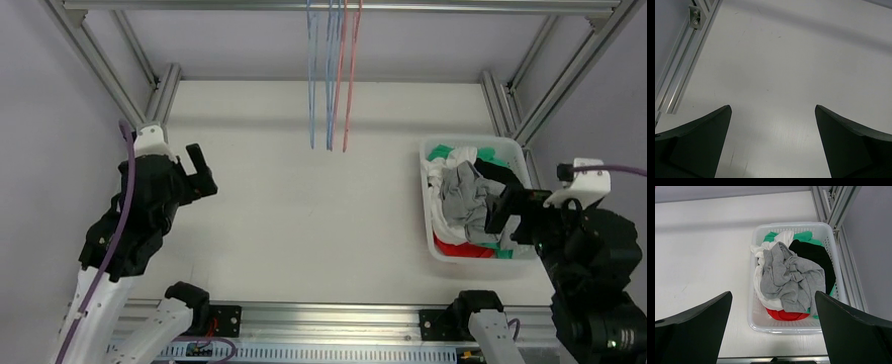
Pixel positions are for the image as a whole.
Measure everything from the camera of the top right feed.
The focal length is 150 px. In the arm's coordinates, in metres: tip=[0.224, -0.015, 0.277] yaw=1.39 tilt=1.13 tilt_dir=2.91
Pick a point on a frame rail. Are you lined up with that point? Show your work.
Frame rail: at (680, 74)
Spot straight below the gripper: (763, 119)
Error right in the image ~ -0.217 m
Error up in the image ~ 0.112 m
Image right, in the arm's axes = (cos(yaw), sin(yaw)) = (cos(1.39), sin(1.39)) = (0.180, 0.984)
Image up, in the arm's axes = (-sin(yaw), cos(yaw)) = (-0.984, 0.180)
Move = error right * image right + error up * image up = -0.217 * (0.180, 0.984) + 0.112 * (-0.984, 0.180) = (-0.149, -0.193) m
New position = tip + move = (0.224, -0.015) + (-0.149, -0.193) = (0.075, -0.208) m
Length of the move = sqrt((-0.149)**2 + (-0.193)**2) = 0.244 m
Lined up (within 0.02 m)? 0.244 >= 0.02, so no
